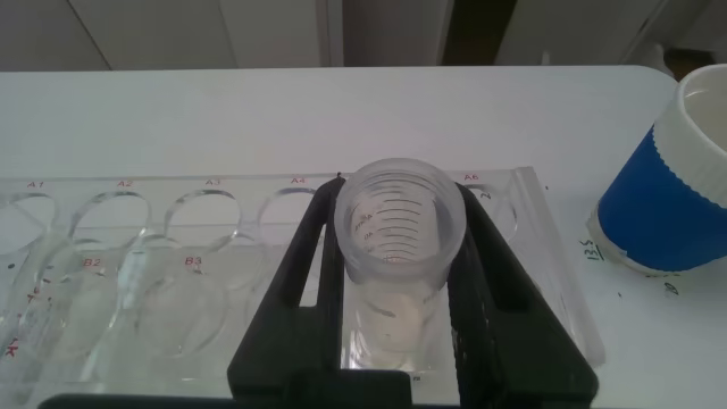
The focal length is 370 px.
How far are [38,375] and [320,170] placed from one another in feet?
0.58

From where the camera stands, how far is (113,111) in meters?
0.27

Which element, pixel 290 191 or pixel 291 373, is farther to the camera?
pixel 290 191

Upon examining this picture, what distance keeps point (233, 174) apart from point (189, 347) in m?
0.11

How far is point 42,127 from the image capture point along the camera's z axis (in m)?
0.26

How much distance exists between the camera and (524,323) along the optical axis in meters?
0.07

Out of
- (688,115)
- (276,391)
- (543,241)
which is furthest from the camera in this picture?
(543,241)

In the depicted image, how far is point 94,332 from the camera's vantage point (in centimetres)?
17.8

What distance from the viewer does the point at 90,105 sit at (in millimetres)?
271

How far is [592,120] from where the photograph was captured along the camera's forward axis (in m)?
0.27

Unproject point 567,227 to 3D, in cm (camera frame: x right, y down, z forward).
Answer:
(12.5, 1.2, 22.1)

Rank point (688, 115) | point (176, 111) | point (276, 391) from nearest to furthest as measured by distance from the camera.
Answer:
1. point (276, 391)
2. point (688, 115)
3. point (176, 111)

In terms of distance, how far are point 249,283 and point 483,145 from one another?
0.585ft

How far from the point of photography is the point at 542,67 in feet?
1.01

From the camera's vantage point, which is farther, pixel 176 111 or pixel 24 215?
pixel 176 111

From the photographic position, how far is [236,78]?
0.29m

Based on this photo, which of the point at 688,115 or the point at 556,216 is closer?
the point at 688,115

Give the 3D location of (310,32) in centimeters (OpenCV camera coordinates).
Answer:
(-9.6, -33.7, 70.4)

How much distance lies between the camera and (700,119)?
177mm

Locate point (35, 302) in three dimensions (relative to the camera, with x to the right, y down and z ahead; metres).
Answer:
(-0.168, 0.049, 0.189)

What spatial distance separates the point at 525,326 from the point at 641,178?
0.562 ft

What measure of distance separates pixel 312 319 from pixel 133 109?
0.27 metres

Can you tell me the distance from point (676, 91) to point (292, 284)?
0.656 ft
